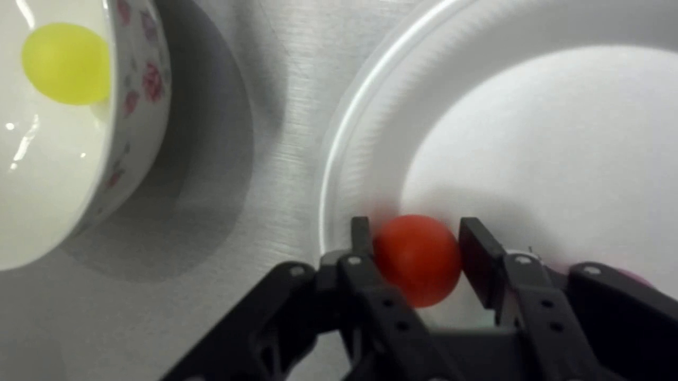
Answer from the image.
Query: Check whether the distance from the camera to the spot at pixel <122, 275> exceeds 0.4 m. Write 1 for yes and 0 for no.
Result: 0
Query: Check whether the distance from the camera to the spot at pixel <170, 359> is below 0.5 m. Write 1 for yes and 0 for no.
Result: 1
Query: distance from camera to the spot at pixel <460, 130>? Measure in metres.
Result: Close to 0.177 m.
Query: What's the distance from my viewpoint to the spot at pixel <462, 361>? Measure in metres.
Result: Depth: 0.086 m.
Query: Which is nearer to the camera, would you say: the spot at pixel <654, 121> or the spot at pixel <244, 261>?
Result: The spot at pixel <654, 121> is nearer the lens.
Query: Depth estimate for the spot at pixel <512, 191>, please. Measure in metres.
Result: 0.176 m or so.
